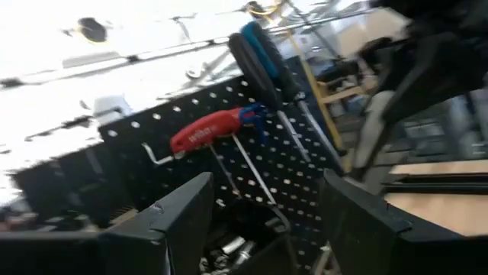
Q1. Determine whether the gripper is lined up with the black-handled screwdriver at [255, 69] to a tolerance of 2cm.
A1. no

Q2. How long is a straight line from the fingertips to the blue-handled screwdriver at [268, 53]?
A2. 26.3cm

